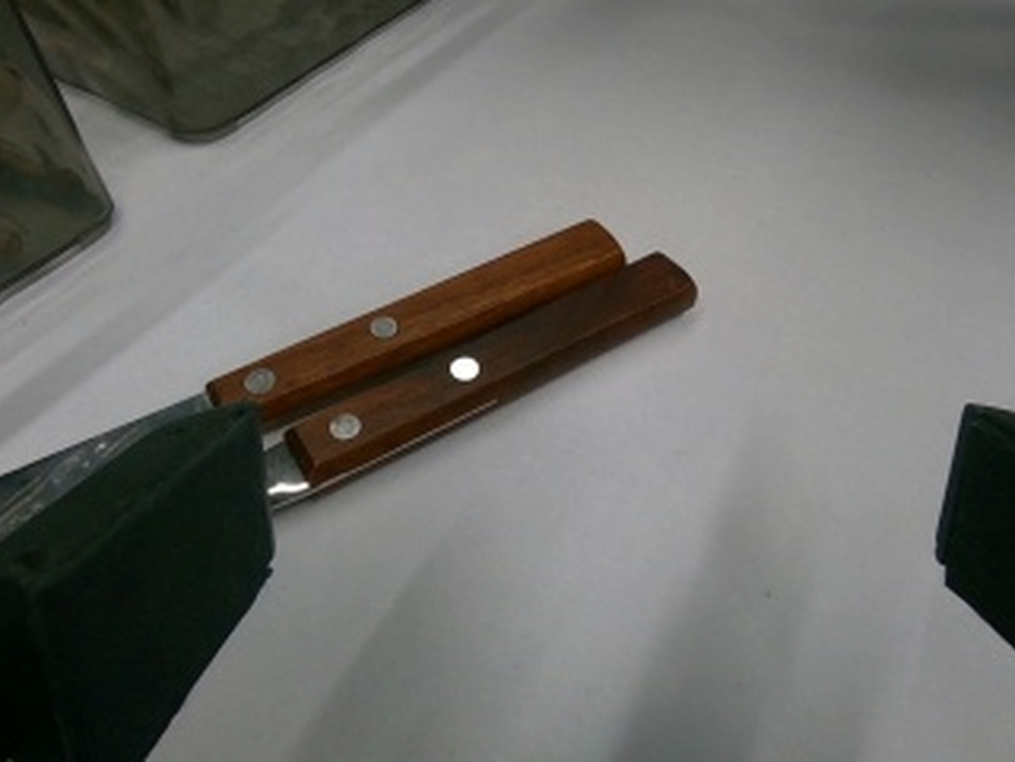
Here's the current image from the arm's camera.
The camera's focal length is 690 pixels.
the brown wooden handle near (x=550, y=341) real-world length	9.6 cm
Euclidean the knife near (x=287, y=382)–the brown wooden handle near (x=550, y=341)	5.5 cm
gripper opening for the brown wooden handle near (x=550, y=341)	1.4 cm
